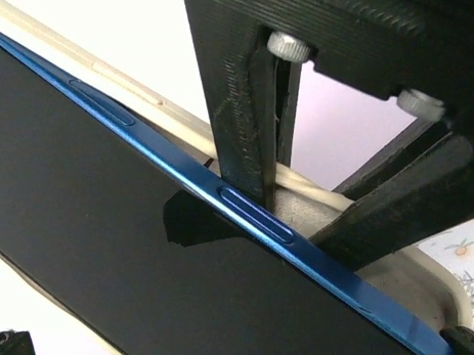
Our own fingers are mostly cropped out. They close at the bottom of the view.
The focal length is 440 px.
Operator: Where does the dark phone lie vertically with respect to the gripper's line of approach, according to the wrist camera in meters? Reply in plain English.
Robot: 0.006 m up.
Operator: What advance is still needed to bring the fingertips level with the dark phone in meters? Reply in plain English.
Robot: Estimated 0.010 m.
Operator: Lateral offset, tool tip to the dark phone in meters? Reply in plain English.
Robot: Close to 0.002 m to the left.
